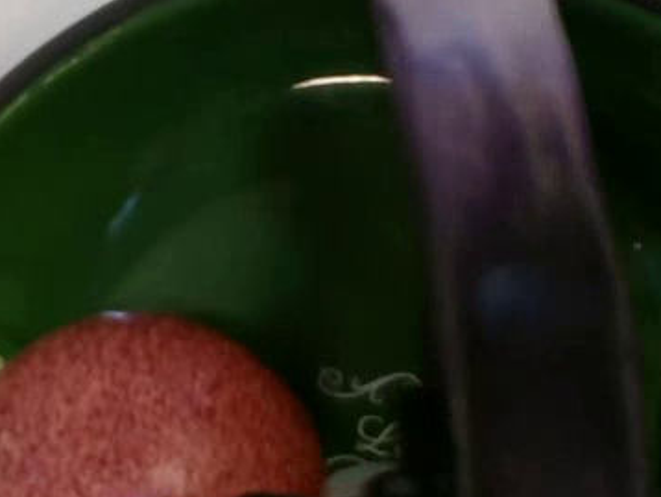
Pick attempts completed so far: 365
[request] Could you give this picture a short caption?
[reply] Round speckled object on green dishware
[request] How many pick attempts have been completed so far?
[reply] 365 pick attempts
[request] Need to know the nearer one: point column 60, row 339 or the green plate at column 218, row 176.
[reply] point column 60, row 339
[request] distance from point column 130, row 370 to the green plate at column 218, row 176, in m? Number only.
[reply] 0.060
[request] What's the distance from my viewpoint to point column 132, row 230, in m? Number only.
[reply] 0.242
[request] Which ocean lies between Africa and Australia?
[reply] The Indian Ocean lies between Africa and Australia.
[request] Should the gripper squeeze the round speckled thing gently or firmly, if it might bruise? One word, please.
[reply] Gently
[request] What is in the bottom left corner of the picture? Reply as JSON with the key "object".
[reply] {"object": "round reddish speckled item, possibly a fruit"}
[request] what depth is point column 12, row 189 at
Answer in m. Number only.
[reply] 0.226
